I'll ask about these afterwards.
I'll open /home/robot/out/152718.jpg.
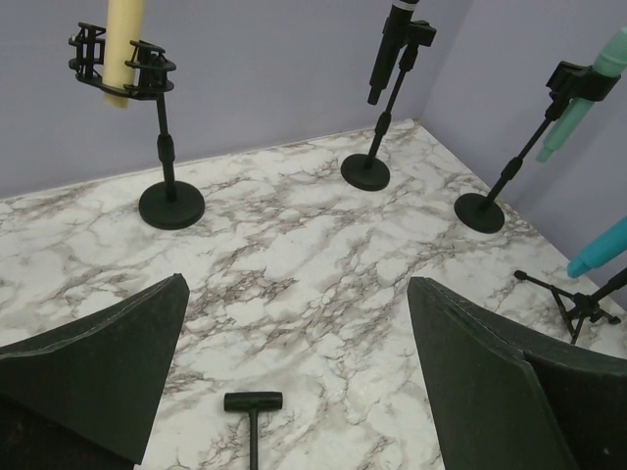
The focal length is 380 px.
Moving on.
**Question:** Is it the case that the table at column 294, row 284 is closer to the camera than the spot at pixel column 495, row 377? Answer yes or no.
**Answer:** no

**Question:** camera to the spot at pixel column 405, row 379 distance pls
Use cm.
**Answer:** 55.3 centimetres

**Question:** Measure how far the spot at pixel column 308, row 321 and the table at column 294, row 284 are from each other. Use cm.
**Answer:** 6.8 centimetres

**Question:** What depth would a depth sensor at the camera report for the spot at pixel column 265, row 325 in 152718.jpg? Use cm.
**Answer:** 56.3 centimetres

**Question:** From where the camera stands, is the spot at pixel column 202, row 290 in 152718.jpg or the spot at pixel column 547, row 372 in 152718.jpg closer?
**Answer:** the spot at pixel column 547, row 372 in 152718.jpg

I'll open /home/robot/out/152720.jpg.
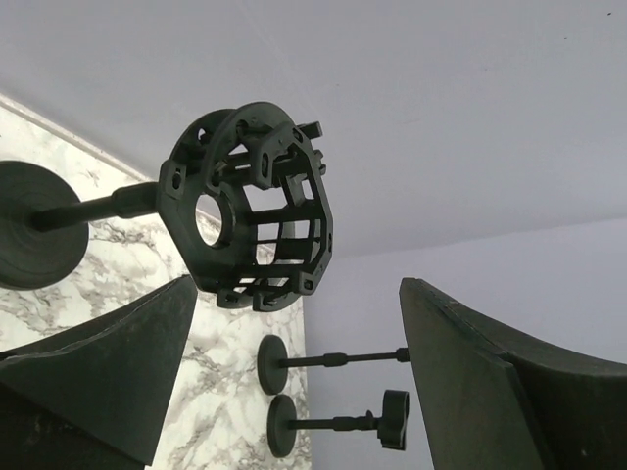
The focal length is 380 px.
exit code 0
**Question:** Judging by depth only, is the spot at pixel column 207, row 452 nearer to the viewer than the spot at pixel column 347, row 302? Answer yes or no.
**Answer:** yes

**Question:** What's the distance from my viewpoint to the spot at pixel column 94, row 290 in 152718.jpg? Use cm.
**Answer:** 54.6 centimetres

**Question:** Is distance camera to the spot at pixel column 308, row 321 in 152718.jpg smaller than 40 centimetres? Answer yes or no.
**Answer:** no

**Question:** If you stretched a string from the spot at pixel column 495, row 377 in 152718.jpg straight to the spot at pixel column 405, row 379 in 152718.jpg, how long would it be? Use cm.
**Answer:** 51.3 centimetres

